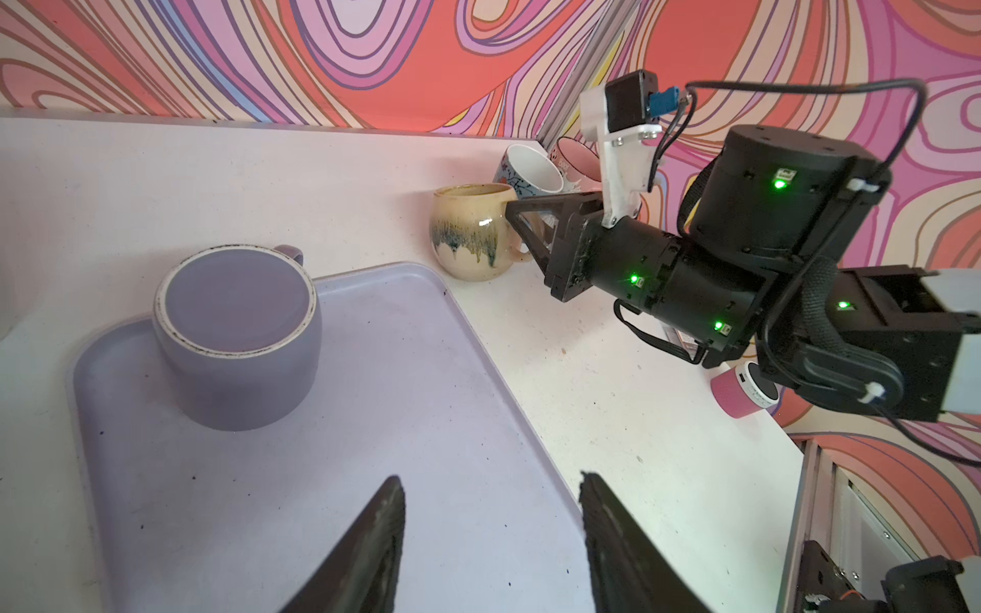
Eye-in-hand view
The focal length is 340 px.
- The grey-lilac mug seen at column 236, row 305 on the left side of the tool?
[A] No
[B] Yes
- B
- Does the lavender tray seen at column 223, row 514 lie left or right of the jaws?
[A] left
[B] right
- A
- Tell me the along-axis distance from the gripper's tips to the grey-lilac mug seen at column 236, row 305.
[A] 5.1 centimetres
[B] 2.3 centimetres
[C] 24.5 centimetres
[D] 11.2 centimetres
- D
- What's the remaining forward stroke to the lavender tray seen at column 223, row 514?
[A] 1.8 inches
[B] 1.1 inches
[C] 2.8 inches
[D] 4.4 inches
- C
